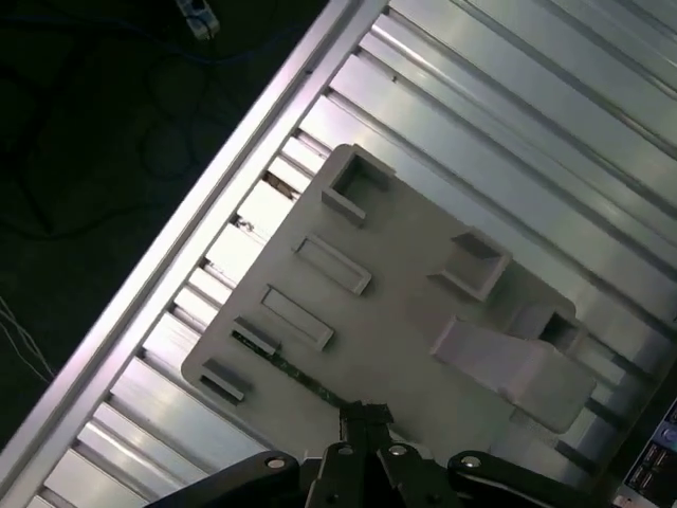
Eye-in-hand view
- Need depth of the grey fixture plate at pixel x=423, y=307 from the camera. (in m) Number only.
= 0.304
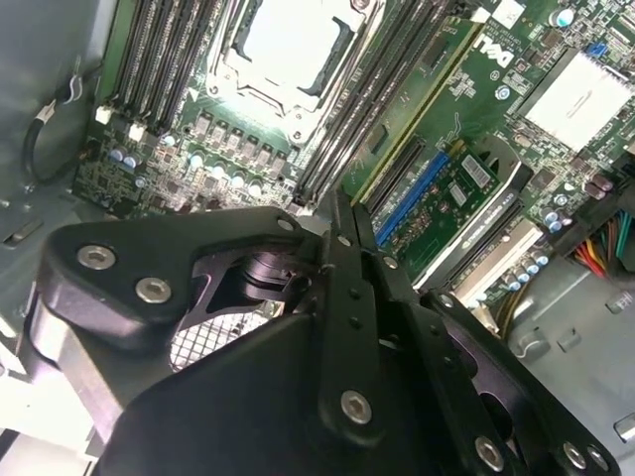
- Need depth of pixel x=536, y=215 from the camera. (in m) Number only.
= 0.271
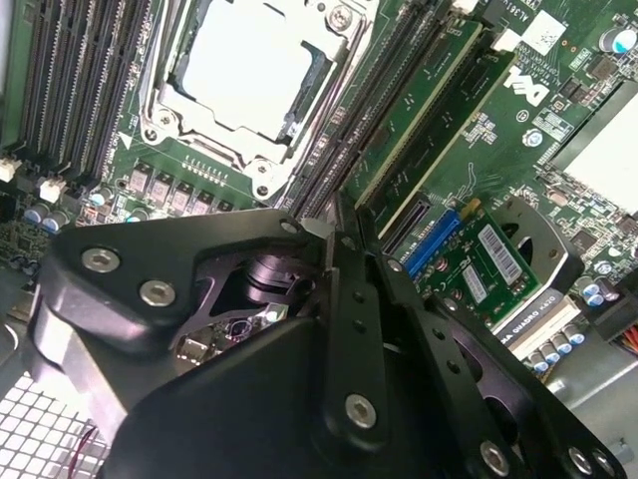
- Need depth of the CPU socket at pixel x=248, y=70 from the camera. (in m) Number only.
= 0.156
